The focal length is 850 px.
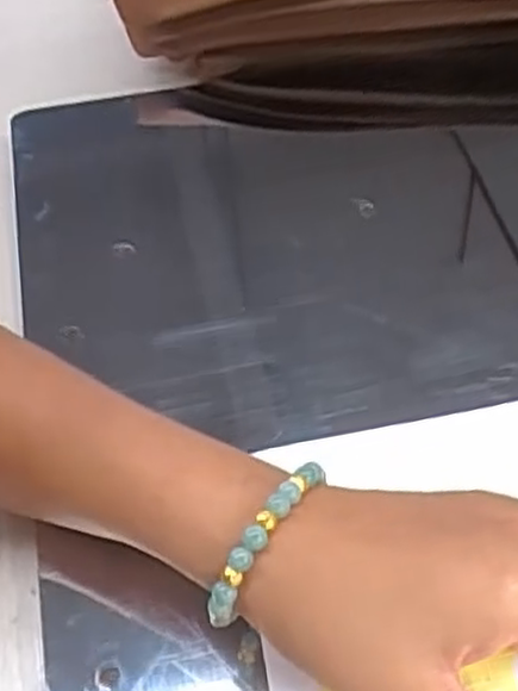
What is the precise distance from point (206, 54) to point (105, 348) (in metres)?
0.212

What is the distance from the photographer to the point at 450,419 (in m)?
0.350

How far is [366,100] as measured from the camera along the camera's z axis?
0.526 m

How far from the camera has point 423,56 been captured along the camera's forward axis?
0.503 metres

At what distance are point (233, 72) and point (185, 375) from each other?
0.730 ft

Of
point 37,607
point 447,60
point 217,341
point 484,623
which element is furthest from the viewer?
point 447,60

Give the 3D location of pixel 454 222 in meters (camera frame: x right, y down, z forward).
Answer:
(0.096, -0.060, 0.417)

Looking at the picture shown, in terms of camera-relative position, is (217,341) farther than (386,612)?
Yes

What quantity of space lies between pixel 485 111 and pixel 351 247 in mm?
168

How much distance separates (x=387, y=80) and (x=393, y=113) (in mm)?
23

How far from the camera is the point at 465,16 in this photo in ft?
1.588

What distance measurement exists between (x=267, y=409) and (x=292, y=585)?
124 mm

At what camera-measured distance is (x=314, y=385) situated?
364 millimetres

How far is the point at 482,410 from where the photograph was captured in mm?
350

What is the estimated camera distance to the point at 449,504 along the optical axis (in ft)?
0.877

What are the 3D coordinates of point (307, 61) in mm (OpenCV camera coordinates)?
(30, -161, 509)

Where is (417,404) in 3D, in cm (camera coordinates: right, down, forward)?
(6.7, 2.5, 35.2)

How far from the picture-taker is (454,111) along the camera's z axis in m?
0.526

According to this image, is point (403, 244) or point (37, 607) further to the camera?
point (403, 244)

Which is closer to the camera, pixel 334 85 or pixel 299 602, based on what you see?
pixel 299 602

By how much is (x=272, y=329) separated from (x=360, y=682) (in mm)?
179

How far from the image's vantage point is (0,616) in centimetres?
32.1

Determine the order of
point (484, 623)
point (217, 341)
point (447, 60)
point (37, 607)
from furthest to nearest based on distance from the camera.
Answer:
point (447, 60) → point (217, 341) → point (37, 607) → point (484, 623)
